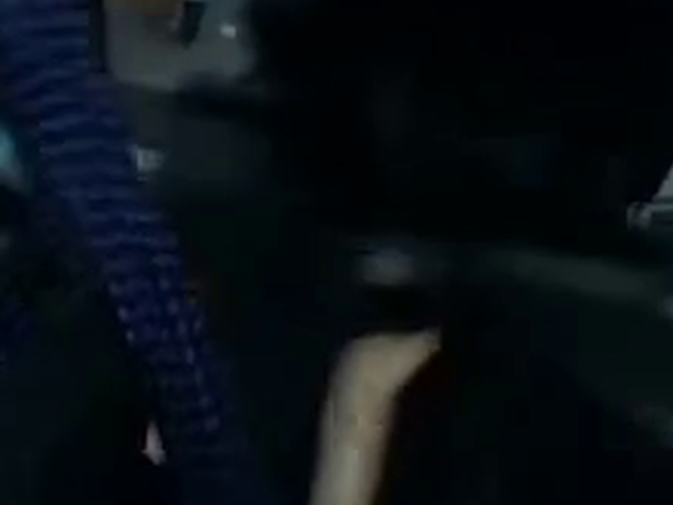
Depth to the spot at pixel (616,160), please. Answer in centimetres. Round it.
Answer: 14 cm
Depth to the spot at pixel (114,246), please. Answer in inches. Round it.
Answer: 4 in
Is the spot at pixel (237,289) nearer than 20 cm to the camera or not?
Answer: yes
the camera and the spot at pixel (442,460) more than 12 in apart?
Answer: no
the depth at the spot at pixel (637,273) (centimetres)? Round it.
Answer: 14 cm
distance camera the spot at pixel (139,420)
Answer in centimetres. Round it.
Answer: 10 cm
